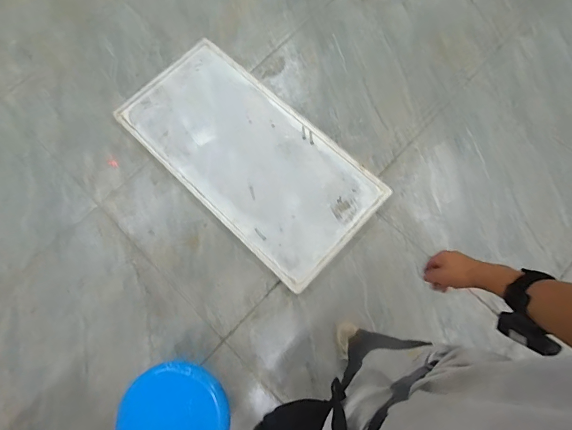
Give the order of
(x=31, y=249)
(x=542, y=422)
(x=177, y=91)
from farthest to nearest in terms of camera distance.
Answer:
1. (x=177, y=91)
2. (x=31, y=249)
3. (x=542, y=422)

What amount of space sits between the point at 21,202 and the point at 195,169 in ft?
2.513

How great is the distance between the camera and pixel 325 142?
153.8 centimetres

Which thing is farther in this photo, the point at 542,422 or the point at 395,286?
the point at 395,286

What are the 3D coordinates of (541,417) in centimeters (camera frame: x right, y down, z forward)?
(16.7, 13.2, 23.0)

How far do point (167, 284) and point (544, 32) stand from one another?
2073 millimetres

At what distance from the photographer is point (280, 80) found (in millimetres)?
1662

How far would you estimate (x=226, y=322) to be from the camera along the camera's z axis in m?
1.361

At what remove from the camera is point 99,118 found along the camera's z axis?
64.32 inches

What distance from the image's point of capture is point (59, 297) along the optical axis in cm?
140.0

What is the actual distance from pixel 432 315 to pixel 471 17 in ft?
4.772

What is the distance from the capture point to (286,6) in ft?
5.980

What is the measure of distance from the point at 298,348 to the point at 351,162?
782mm

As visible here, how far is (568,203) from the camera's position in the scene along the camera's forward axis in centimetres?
144.3

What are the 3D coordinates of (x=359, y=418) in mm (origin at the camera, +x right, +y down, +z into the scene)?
(98, 270, 469)

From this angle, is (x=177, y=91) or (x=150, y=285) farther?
(x=177, y=91)

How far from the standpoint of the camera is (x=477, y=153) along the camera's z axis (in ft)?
4.942

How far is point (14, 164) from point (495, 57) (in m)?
2.260

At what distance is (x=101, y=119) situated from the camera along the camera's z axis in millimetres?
1632

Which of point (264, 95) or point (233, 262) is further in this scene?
point (264, 95)

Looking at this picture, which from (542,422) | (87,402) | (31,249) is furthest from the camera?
(31,249)

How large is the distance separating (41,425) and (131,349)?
390mm

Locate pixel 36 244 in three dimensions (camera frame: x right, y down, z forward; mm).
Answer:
(-1035, 124, 1461)
